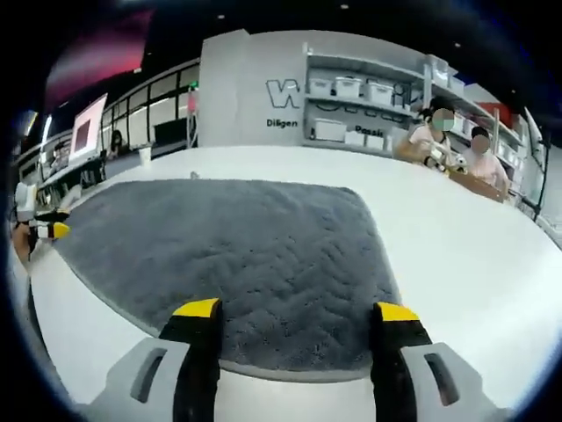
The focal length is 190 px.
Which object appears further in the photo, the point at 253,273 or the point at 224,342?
the point at 253,273

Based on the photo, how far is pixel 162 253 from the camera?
0.160m

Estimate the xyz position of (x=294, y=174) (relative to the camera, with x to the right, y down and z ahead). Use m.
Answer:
(0.011, -0.107, 0.441)

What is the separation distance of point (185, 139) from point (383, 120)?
3058 millimetres

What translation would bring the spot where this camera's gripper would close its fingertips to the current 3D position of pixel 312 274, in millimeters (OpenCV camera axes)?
(7, -8, 23)

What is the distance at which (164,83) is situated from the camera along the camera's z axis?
8.431 ft

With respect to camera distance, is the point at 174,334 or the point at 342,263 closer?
the point at 174,334

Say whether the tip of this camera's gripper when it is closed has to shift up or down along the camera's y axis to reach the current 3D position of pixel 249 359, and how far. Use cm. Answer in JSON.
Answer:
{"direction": "down", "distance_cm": 2.6}

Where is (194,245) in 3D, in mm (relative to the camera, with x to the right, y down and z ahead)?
(-101, 29, 177)

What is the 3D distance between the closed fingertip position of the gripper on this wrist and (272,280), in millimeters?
30

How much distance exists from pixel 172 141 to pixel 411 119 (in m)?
3.655

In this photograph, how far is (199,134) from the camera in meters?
2.505

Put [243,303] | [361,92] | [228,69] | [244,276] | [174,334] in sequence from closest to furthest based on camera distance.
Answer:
[174,334]
[243,303]
[244,276]
[361,92]
[228,69]

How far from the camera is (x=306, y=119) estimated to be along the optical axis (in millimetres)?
2384

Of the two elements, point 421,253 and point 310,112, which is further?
point 310,112

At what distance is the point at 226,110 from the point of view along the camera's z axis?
93.68 inches

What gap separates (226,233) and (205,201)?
0.112m

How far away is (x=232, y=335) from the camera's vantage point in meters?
0.097

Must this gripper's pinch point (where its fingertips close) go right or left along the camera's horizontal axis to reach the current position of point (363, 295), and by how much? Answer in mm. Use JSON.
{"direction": "right", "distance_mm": 47}

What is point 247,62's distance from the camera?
2.018 m

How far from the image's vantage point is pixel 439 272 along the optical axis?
150 mm

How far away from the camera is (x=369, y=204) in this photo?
301 mm

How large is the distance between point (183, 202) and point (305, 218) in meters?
0.205

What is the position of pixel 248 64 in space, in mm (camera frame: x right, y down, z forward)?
(-623, -2324, 2038)

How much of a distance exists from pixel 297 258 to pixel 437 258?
0.174 m

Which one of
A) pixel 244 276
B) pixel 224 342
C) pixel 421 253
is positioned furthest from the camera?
pixel 421 253

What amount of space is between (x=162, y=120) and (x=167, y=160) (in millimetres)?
3739
